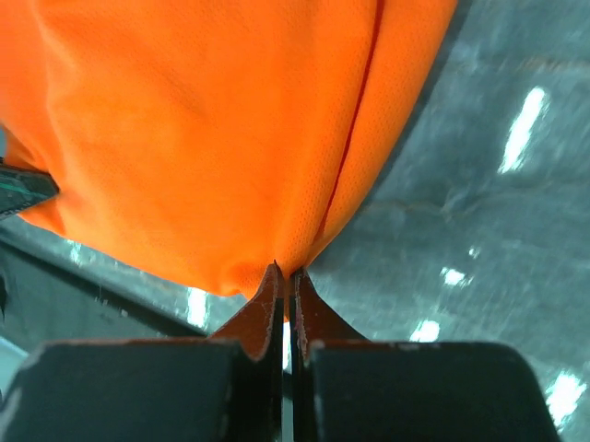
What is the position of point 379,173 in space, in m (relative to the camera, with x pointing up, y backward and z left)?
(0.018, -0.131, -0.031)

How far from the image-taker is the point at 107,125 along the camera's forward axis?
154 mm

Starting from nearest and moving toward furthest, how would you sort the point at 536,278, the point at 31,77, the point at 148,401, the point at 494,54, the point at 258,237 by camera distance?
the point at 148,401, the point at 494,54, the point at 536,278, the point at 258,237, the point at 31,77

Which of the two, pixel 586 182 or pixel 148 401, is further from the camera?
pixel 586 182

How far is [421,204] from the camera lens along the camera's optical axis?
12.9cm

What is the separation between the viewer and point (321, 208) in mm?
129

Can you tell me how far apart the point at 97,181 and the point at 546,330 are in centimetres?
19.6

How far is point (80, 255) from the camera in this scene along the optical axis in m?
0.23

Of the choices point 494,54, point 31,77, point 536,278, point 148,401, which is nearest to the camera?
point 148,401

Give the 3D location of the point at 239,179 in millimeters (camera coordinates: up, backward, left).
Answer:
(17, -143, 21)

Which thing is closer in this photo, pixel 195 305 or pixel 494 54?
pixel 494 54

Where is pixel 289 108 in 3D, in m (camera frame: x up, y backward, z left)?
(0.040, -0.125, 0.001)

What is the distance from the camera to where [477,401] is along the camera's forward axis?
3.1cm

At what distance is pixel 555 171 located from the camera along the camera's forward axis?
0.11m

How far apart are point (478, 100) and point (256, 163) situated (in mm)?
78

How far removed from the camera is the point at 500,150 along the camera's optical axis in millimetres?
112

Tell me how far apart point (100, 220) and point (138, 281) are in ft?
0.17

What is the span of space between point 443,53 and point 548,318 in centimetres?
9.8

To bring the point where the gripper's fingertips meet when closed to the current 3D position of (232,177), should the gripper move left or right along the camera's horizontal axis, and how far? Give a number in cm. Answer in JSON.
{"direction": "left", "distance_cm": 2.2}

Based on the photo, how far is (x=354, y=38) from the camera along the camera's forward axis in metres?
0.11

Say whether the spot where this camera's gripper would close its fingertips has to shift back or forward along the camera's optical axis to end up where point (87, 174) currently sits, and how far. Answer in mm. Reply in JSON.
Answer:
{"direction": "forward", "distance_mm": 20}

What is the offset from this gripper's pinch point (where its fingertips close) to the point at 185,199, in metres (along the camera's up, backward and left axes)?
(0.031, -0.007, 0.045)

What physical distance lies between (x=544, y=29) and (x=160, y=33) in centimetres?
12.2

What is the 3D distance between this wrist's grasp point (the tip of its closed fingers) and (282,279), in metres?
0.02

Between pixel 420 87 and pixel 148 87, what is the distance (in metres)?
0.10

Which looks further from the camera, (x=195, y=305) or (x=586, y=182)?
(x=195, y=305)

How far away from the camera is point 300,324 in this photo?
87mm
